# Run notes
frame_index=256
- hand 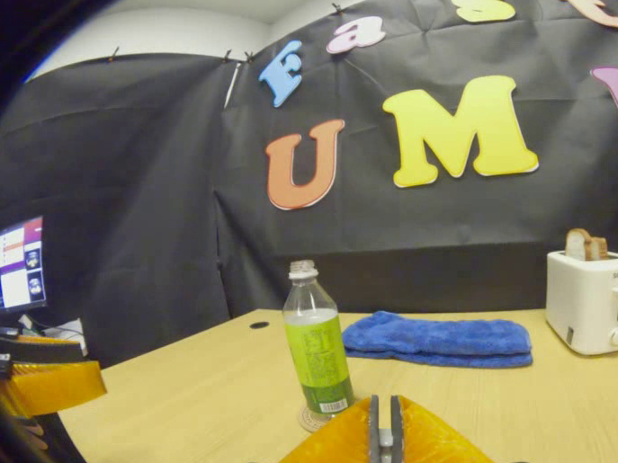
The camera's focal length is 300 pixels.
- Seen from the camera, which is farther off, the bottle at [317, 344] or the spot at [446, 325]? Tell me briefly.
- The spot at [446, 325] is farther.
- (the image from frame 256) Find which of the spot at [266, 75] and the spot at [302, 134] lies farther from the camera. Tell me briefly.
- The spot at [266, 75] is more distant.
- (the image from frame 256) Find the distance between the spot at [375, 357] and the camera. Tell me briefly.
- Looks like 44.4 centimeters.
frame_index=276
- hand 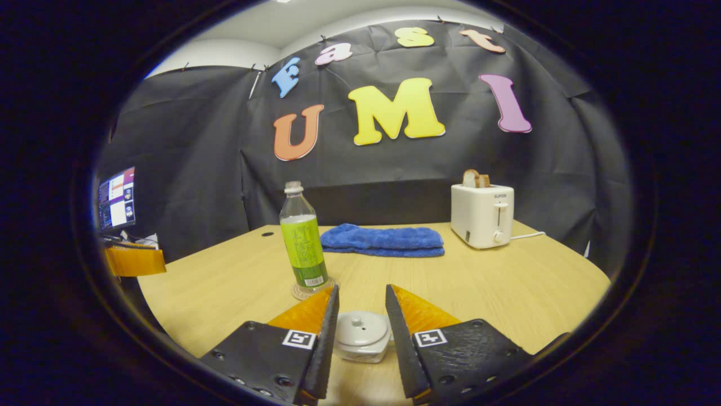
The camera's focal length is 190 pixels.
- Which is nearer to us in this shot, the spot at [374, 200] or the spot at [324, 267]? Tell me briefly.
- The spot at [324, 267] is closest.
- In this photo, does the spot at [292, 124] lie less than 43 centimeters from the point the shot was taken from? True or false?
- false
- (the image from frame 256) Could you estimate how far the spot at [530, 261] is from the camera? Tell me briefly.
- It's about 47.4 centimeters away.
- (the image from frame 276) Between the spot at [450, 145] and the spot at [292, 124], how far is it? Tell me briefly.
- Somewhere around 74.4 centimeters.
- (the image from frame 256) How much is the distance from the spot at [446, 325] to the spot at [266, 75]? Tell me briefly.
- It's about 126.6 centimeters.
